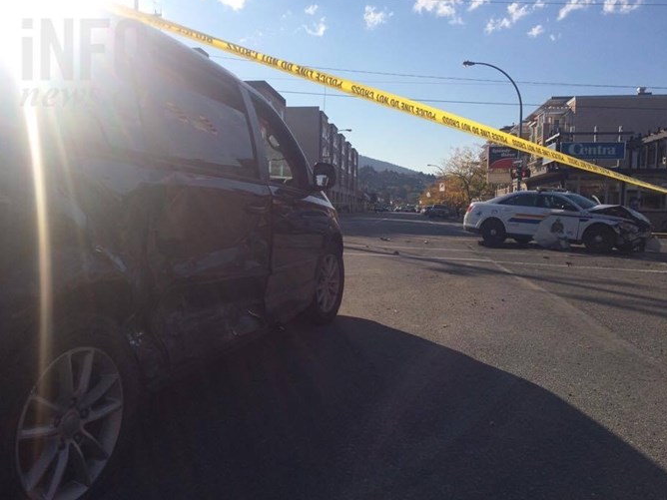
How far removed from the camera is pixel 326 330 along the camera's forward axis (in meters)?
5.82

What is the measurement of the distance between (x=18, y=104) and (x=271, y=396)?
7.85 ft

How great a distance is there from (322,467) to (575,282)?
749 centimetres

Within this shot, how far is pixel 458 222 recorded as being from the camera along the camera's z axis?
179 ft

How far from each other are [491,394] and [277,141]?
8.75 ft

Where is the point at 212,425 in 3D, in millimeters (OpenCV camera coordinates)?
(-710, 1029, 3463)

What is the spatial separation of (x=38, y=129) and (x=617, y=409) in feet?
12.2

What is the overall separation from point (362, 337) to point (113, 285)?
3.29 meters

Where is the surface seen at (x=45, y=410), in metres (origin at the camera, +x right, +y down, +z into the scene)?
(-1.13, 0.63, 2.33)

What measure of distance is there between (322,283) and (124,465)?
3072 mm

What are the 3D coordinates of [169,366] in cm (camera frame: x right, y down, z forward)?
(-84, 60, 302)

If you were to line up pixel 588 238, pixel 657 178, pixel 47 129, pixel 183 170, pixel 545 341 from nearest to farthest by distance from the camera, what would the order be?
pixel 47 129 → pixel 183 170 → pixel 545 341 → pixel 588 238 → pixel 657 178

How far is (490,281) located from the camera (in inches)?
368

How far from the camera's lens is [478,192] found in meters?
78.1

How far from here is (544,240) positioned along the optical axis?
1582 cm

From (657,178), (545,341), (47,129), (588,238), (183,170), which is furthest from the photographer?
(657,178)

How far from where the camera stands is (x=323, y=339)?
215 inches

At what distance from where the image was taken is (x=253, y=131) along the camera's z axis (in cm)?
413

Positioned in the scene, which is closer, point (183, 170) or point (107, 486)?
point (107, 486)

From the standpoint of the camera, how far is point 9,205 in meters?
2.16

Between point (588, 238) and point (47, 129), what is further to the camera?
point (588, 238)

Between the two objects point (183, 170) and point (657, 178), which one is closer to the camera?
point (183, 170)

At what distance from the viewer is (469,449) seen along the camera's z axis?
3.27 meters
